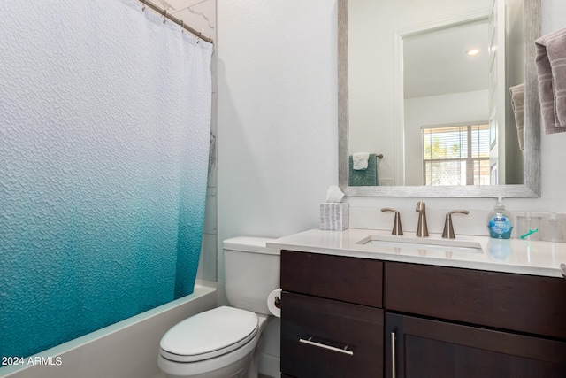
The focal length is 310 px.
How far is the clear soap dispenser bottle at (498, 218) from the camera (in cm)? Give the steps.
Opposite edges: (500, 197), (498, 238)
Actual span ~ 15.9 cm
Span in the image = sqrt((500 - 498)**2 + (238 - 197)**2) = 41 px
Depth = focal length * actual span / span in the image = 310 * 15.9 / 41 = 120.2 cm
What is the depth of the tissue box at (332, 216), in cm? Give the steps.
Opposite edges: (319, 216), (348, 216)
Actual span ~ 13.6 cm
Span in the image = 348 - 319 = 29 px
Depth = focal length * actual span / span in the image = 310 * 13.6 / 29 = 145.4 cm
